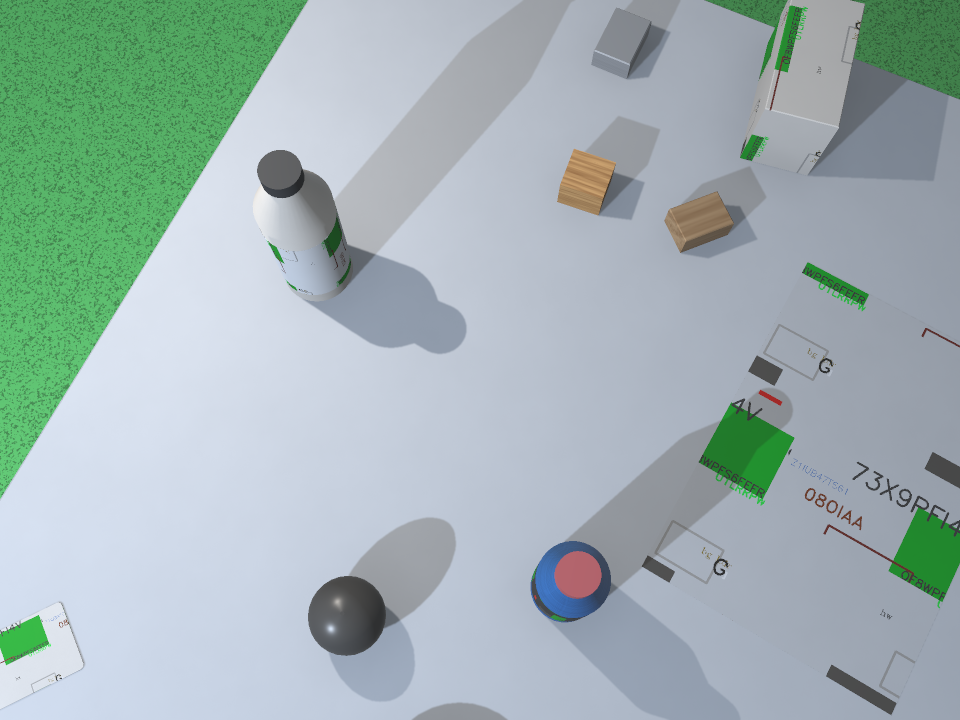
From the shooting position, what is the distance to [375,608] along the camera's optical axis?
71.4 cm

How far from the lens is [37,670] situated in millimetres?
743

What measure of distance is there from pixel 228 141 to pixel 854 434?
0.59 m

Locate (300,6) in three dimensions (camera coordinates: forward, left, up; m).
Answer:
(1.670, 0.302, 0.594)

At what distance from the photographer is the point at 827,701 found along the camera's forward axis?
0.74 metres

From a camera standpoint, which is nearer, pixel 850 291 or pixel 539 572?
pixel 539 572

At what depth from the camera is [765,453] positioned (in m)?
0.80

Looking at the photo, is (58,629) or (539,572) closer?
(539,572)

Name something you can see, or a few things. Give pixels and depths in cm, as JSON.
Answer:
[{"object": "ball", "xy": [347, 615], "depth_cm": 70.2}, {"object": "bottle", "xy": [301, 227], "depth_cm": 70.8}]

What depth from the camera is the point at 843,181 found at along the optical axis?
867 millimetres

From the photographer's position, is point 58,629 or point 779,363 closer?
point 58,629

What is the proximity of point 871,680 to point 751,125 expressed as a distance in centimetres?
45.9

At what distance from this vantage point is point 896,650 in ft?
2.46

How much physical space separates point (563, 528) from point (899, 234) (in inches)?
15.23

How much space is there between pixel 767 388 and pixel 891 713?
0.852ft

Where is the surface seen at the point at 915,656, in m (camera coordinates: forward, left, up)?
(0.749, -0.328, -0.223)

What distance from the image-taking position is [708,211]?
831 mm

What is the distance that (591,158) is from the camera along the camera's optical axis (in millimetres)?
837
